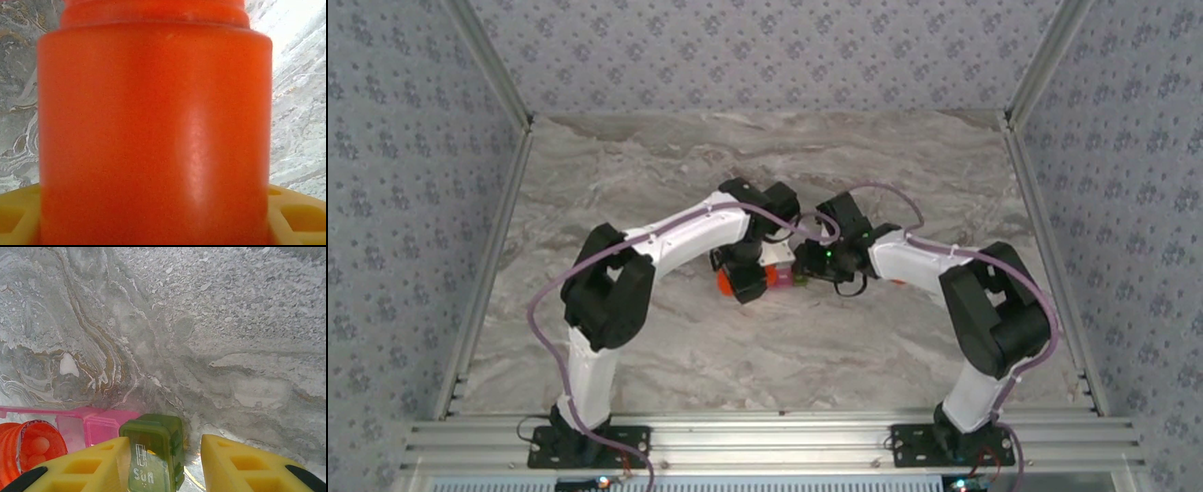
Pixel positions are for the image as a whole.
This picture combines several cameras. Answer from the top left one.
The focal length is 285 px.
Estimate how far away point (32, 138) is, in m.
0.15
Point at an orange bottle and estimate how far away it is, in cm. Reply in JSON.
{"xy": [152, 108], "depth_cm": 5.1}
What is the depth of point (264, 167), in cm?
6.1
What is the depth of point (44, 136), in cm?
6.2
